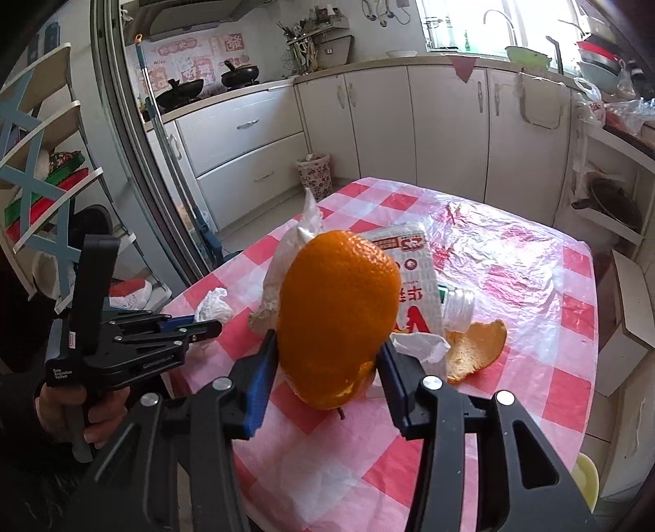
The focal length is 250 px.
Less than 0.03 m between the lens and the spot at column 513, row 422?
Nope
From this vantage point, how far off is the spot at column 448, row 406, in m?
~0.063 m
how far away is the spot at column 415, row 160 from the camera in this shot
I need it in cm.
~113.5 cm
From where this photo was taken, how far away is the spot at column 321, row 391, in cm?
~10.5 cm
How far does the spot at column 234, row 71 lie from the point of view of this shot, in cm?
~111.4 cm
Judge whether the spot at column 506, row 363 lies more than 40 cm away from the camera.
Nope
